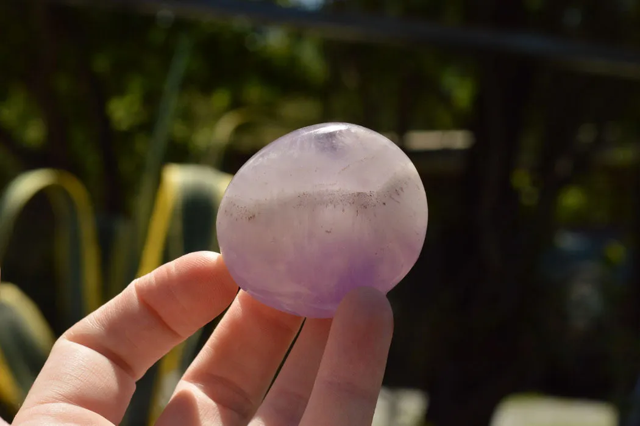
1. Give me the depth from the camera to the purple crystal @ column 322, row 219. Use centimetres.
That's 26.9 centimetres.
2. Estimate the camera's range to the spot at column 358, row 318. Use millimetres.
I'd estimate 253 millimetres.
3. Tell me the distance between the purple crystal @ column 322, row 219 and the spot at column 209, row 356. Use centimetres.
It's about 6.4 centimetres.
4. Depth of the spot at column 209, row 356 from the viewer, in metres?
0.302 metres or so.
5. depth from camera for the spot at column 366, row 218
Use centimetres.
27.1 centimetres or so.
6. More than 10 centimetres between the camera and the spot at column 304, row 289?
Yes
